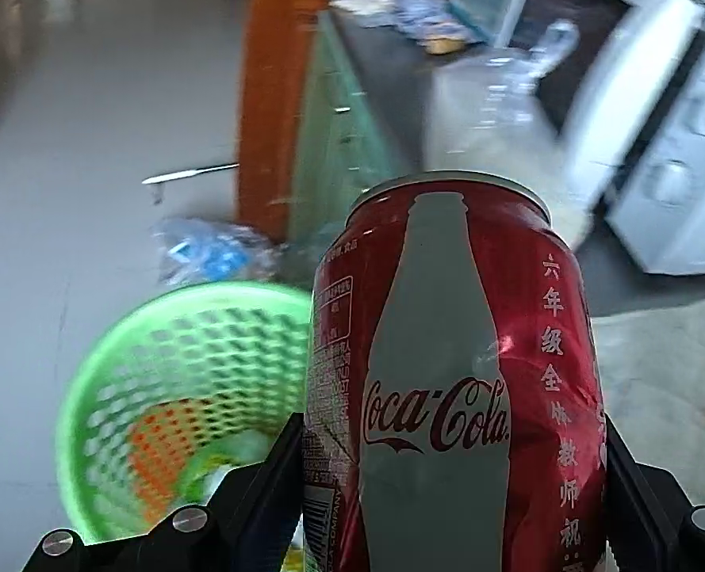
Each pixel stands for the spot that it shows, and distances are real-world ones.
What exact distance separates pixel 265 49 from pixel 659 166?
2.761 ft

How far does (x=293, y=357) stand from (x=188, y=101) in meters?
1.769

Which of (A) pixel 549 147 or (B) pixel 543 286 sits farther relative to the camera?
(A) pixel 549 147

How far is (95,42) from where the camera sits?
2213 mm

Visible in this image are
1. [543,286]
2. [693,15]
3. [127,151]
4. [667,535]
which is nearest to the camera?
[667,535]

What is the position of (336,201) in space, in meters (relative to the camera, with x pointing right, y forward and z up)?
(-0.027, 0.775, 0.134)

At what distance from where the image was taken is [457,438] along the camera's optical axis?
7.5 centimetres

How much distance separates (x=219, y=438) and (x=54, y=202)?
1.286m

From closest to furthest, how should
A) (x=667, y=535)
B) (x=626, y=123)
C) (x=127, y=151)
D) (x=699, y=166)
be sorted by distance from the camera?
1. (x=667, y=535)
2. (x=699, y=166)
3. (x=626, y=123)
4. (x=127, y=151)

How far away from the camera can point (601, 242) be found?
16.40 inches

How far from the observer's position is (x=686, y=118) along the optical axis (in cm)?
31.4

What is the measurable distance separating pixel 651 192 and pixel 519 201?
0.351 metres

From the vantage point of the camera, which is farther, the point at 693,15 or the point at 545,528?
the point at 693,15

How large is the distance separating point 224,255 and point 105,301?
0.359m

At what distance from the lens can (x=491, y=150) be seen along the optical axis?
0.364m

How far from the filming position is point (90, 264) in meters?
1.248

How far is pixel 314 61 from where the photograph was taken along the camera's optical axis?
0.908 m

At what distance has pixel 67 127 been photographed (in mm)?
1654

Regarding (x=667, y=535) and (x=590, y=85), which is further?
(x=590, y=85)

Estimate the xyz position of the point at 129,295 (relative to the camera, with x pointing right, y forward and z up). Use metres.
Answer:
(-0.595, 1.201, -0.022)

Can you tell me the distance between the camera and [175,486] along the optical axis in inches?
18.88

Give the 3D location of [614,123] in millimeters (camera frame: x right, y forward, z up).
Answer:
(213, 348, 140)

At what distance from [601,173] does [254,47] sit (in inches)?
31.53
